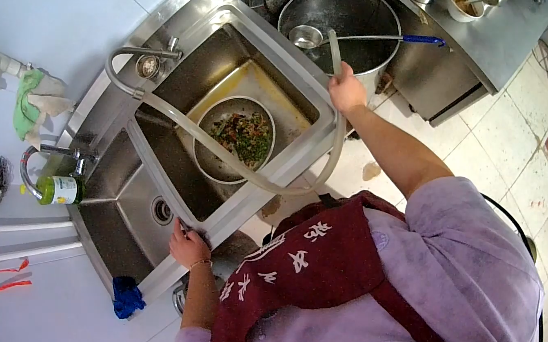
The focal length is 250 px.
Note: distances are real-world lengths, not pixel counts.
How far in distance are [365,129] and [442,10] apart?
628 mm

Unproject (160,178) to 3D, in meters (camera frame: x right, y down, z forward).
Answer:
(-0.308, 0.023, 0.634)

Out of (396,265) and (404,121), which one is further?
(404,121)

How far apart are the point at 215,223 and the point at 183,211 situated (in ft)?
0.311

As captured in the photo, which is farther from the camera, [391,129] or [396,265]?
[391,129]

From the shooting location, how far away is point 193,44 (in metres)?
0.642

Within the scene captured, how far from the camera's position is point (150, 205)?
932 millimetres

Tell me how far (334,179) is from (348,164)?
11.7 centimetres

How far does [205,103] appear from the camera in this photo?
86.1 centimetres

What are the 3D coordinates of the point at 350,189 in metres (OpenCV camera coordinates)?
(0.432, 0.109, 1.388)

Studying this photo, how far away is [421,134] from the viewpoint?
1.306 metres

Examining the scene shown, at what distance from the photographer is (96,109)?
0.699m

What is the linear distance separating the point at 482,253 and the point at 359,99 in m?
0.405

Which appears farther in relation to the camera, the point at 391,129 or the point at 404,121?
the point at 404,121

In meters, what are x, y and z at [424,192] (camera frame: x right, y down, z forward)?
(0.197, 0.030, 0.287)

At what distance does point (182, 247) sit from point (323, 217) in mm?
410

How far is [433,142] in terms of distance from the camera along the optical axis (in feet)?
4.244

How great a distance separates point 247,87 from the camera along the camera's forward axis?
2.803 feet

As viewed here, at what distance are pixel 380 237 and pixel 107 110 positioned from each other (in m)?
0.857

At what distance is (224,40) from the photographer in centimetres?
69.7

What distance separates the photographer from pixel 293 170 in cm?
56.2

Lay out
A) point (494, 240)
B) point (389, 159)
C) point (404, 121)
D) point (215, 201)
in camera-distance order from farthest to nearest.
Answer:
1. point (404, 121)
2. point (215, 201)
3. point (389, 159)
4. point (494, 240)

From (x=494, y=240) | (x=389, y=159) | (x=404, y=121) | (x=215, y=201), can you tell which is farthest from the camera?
(x=404, y=121)
